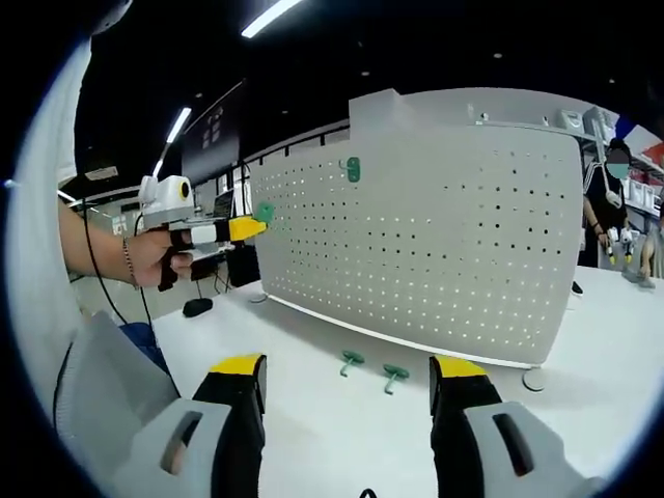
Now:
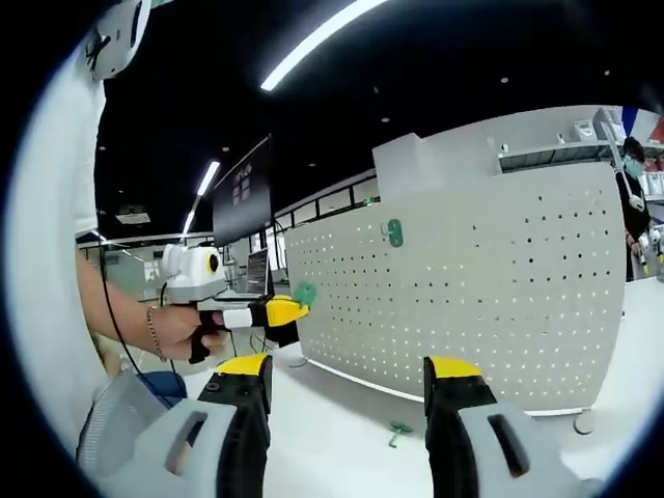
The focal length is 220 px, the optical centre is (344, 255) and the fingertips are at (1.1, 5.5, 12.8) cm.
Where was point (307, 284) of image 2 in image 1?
[266, 204]
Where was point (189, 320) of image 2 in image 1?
[161, 241]
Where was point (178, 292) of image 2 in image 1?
[153, 217]
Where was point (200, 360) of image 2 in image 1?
[169, 287]
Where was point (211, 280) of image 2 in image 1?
[181, 206]
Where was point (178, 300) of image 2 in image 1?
[152, 224]
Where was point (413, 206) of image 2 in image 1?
[374, 146]
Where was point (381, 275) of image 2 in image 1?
[338, 213]
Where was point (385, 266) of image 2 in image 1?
[343, 203]
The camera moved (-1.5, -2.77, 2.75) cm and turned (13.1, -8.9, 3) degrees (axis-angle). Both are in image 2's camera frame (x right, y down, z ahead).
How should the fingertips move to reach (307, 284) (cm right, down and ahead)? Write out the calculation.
Match in image 1: (266, 204)
Lens distortion: too large to triangulate
Estimated depth ≈ 25.2 cm
Right of the camera = (x - centre x) * depth / focal length = (307 - 344) * 25.2 / 220 = -4.2 cm
Down from the camera = (y - centre y) * depth / focal length = (284 - 255) * 25.2 / 220 = 3.3 cm
From the fingertips = (right, down, depth) - fingertips = (-4.2, 3.3, 25.2) - (1.1, 5.5, 12.8) = (-5.3, -2.2, 12.4) cm
Would the fingertips close on that exact spot? no
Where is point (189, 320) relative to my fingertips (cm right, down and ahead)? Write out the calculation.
Match in image 1: (161, 241)
Lens distortion: too large to triangulate
Estimated depth ≈ 20.4 cm
Right of the camera ≈ -18.3 cm
Down from the camera ≈ 7.7 cm
From the fingertips = (right, down, depth) - fingertips = (-18.3, 7.7, 20.4) - (1.1, 5.5, 12.8) = (-19.4, 2.2, 7.6) cm
Would the fingertips close on that exact spot? no
